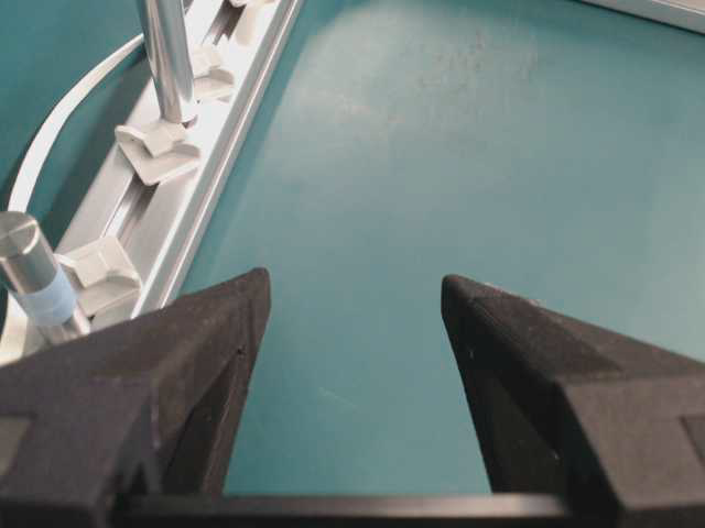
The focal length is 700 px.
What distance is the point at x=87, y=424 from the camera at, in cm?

8.8 cm

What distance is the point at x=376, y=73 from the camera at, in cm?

28.4 cm

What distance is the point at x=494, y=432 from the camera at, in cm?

12.6 cm

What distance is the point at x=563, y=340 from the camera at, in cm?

10.7 cm

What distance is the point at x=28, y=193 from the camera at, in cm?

23.2 cm

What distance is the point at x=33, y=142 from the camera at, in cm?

24.5 cm

